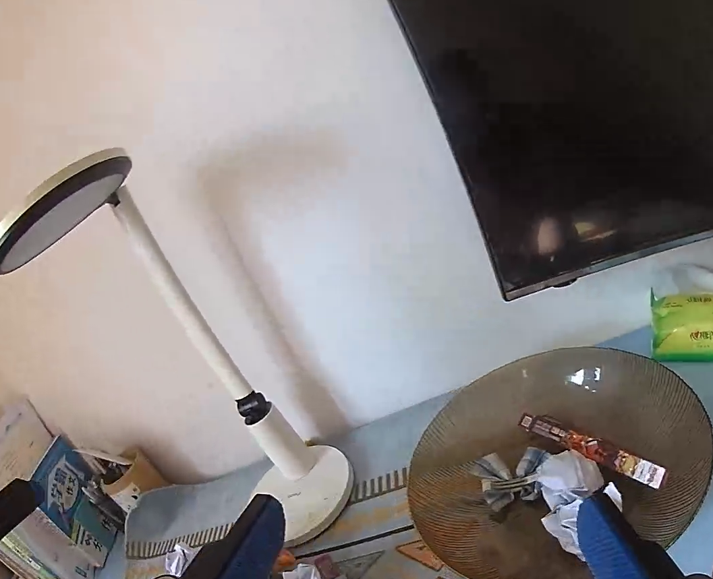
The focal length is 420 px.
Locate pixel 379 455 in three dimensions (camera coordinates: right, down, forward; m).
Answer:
(0.026, 0.207, 0.492)

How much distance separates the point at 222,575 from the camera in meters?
0.067

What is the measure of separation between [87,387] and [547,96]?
0.727 metres

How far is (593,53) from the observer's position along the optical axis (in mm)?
284

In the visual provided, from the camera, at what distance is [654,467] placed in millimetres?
251

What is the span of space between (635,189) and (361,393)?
0.414m

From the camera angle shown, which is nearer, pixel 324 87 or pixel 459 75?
pixel 459 75

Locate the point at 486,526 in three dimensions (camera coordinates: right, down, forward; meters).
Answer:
(0.115, 0.214, 0.320)

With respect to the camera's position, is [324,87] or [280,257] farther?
[280,257]

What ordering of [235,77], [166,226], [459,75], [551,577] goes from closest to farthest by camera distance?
[551,577] → [459,75] → [235,77] → [166,226]

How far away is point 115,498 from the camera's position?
1.722 ft

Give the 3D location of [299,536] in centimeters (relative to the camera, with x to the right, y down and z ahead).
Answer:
(-7.3, 27.0, 40.4)

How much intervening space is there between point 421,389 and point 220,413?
0.296m

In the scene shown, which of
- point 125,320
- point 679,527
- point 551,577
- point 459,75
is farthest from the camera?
point 125,320

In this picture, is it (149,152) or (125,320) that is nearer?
(149,152)

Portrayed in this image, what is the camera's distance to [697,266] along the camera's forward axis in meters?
0.426

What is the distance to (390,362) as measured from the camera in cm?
52.3

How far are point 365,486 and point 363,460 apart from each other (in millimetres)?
47

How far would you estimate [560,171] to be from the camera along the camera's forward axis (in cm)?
32.7

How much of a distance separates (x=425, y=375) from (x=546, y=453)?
203 mm

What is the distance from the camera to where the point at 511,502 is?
336 mm

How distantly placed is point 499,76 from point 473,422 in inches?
13.34

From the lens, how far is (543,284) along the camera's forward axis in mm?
362
